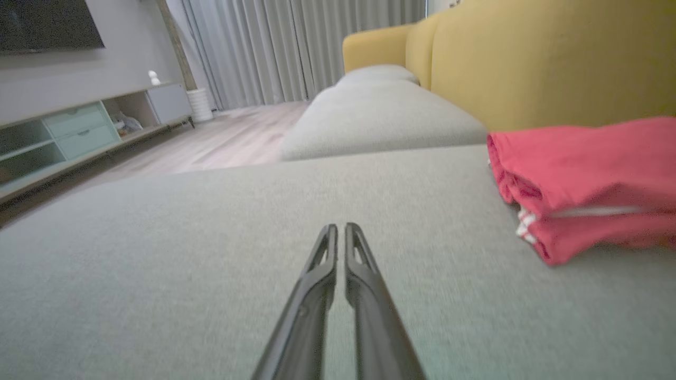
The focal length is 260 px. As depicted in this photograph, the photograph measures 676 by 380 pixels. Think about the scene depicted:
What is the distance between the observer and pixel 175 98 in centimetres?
262.3

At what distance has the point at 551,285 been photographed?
0.176 m

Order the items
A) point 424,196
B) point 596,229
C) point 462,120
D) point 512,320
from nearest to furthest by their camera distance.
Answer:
point 512,320 → point 596,229 → point 424,196 → point 462,120

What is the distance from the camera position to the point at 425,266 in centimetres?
20.3

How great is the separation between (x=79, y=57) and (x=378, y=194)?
3.008 meters

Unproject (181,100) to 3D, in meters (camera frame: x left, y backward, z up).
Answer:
(1.661, -2.711, 1.170)

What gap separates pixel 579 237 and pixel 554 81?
47.4 centimetres

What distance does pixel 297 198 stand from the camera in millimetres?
316

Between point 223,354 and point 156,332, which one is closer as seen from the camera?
point 223,354

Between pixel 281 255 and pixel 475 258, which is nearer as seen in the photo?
pixel 475 258

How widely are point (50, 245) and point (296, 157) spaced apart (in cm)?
46.2

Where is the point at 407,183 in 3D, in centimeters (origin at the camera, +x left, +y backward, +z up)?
(-8.3, -31.3, 3.3)

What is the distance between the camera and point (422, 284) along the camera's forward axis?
0.621 feet

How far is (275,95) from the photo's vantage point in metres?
3.662

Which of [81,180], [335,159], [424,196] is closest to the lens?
[424,196]

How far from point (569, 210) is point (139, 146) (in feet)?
10.409

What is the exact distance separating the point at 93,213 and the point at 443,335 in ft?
1.620

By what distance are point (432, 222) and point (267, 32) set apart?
3.931m

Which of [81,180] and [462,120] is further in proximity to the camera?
[81,180]

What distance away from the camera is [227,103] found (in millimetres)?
3798

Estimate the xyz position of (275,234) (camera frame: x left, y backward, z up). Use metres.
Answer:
(0.063, -0.260, -0.024)

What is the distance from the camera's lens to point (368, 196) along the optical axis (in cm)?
29.9

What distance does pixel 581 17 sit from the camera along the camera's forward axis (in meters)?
0.426
